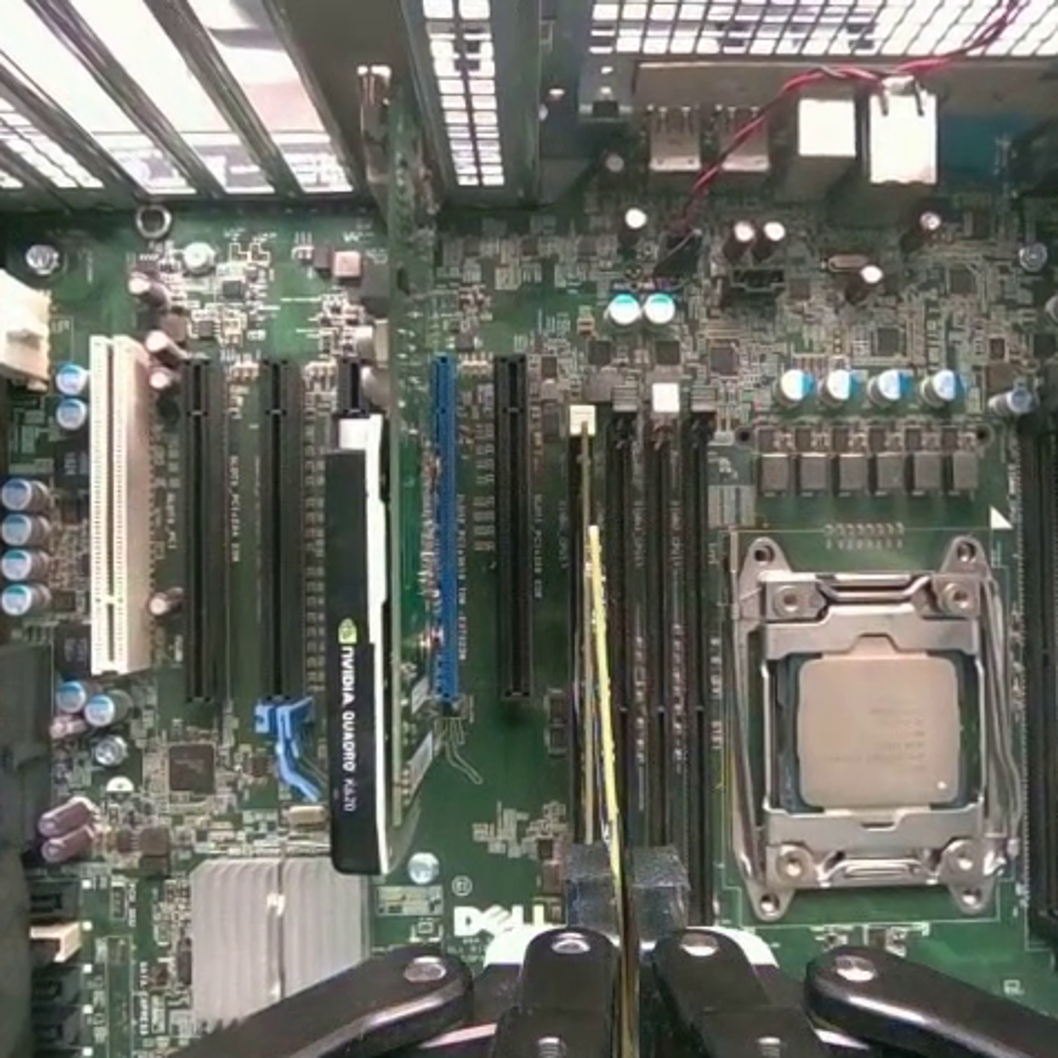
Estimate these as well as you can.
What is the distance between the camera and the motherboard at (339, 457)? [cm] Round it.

17cm

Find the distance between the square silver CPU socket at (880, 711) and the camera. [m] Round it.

0.23m

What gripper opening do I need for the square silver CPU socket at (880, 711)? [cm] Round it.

4cm

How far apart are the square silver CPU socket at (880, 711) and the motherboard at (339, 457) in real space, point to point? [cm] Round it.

16cm

